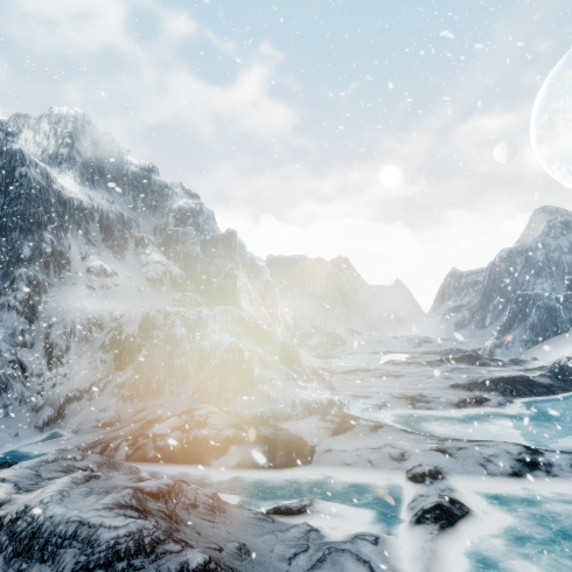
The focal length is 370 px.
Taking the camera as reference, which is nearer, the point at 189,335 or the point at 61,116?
the point at 189,335

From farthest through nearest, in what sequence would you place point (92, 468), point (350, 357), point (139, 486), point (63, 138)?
point (350, 357) > point (63, 138) > point (92, 468) > point (139, 486)

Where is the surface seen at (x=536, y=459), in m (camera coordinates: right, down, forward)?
(6.61, 4.58, 9.59)

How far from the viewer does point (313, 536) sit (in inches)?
260

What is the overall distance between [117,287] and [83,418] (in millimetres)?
14486

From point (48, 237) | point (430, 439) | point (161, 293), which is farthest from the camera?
point (161, 293)

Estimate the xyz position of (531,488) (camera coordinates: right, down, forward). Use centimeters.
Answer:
(581, 479, 858)

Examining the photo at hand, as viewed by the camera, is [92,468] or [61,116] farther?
[61,116]

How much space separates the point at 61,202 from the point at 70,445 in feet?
79.4

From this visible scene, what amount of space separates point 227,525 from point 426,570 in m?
3.30

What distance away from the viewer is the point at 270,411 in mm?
14884

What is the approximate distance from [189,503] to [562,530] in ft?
23.3

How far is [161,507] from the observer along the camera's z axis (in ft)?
19.8

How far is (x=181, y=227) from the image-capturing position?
40493 millimetres

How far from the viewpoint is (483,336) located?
70.2 m

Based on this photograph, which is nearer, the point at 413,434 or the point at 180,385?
the point at 413,434

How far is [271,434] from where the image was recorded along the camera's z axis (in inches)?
451

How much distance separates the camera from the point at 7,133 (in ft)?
95.0

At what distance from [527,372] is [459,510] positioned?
21951 mm

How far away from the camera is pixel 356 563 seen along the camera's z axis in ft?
19.4

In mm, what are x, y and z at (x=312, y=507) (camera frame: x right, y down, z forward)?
(567, 4688, 7890)

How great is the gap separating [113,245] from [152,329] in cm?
1671

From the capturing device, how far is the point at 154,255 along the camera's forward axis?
3497 centimetres
